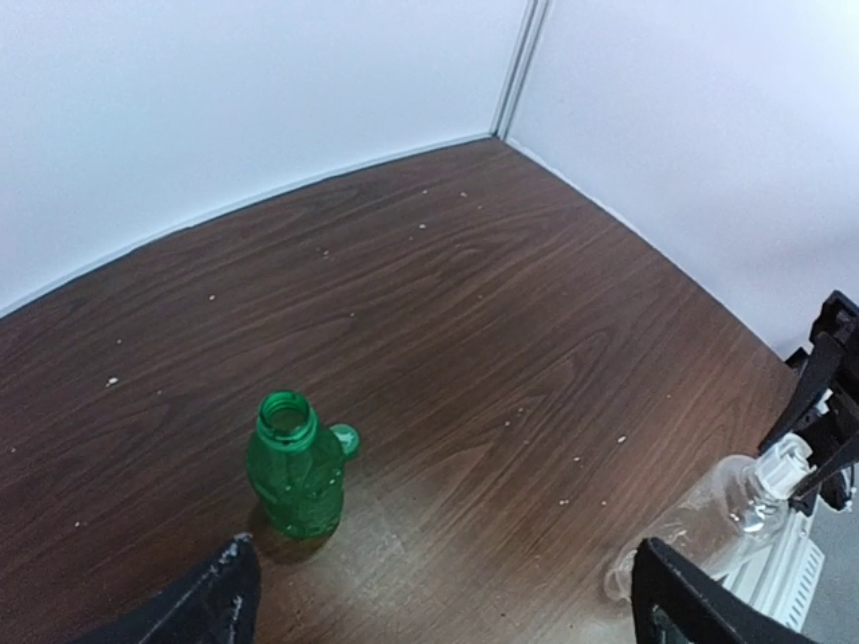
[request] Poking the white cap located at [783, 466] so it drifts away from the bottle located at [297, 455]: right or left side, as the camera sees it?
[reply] left
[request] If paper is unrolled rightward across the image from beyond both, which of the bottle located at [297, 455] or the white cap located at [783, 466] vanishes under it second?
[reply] the white cap
